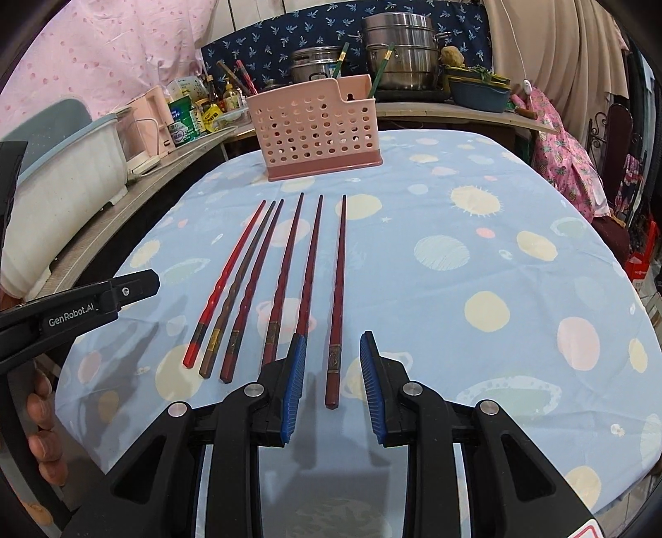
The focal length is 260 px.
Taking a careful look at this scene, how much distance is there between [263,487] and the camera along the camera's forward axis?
0.10 metres

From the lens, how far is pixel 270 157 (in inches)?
14.36

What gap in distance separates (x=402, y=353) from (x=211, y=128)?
115.3 cm

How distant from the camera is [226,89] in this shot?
0.87 meters

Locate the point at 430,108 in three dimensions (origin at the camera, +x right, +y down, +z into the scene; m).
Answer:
(0.295, -0.510, 0.605)

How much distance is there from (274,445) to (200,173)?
2.271ft

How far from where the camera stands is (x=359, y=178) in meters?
0.33

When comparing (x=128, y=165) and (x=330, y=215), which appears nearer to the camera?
(x=330, y=215)

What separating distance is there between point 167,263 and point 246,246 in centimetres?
11.9

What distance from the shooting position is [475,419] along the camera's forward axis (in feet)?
0.20

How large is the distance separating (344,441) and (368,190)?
0.27 m

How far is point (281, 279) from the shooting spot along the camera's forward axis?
214mm

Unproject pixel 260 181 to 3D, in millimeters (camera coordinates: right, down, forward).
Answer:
(-123, -164, 401)

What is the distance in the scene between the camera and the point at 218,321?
0.628 feet

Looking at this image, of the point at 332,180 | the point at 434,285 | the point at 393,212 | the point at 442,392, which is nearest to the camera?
the point at 442,392

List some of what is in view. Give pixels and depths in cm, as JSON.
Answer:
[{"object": "blue bowl", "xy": [480, 97], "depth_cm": 57.4}]

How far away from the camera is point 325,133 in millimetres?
331

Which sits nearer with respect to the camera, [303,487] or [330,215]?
[303,487]
